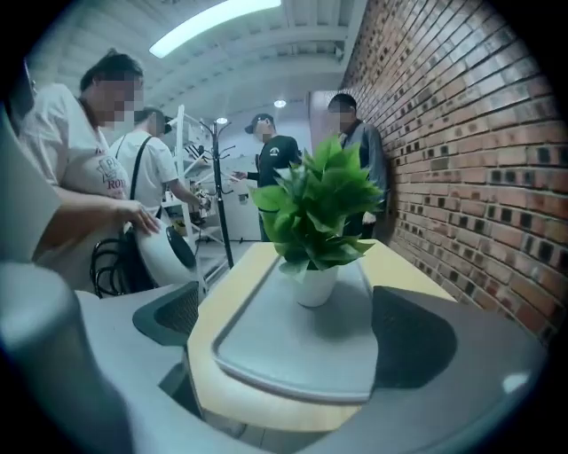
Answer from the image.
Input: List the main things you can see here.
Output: Potted plant, tray, table, people, brick wall, shelf, coat stand, ceiling light
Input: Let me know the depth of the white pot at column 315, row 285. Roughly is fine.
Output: around 24 centimetres
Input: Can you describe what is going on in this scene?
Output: A leafy green plant stands on a grey tray on a light wooden table, beside a brick wall. Four people are standing around the room, and there is a white shelf and a dark coat stand behind the table. The view is a round, wide-angle one, with dark corners and parts of a gripper at the bottom.
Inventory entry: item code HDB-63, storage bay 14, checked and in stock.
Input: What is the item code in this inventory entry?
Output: HDB-63
